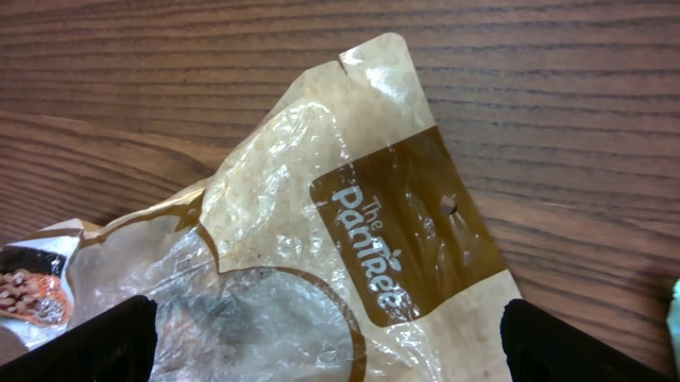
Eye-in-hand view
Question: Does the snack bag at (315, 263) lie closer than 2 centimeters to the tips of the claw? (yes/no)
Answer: No.

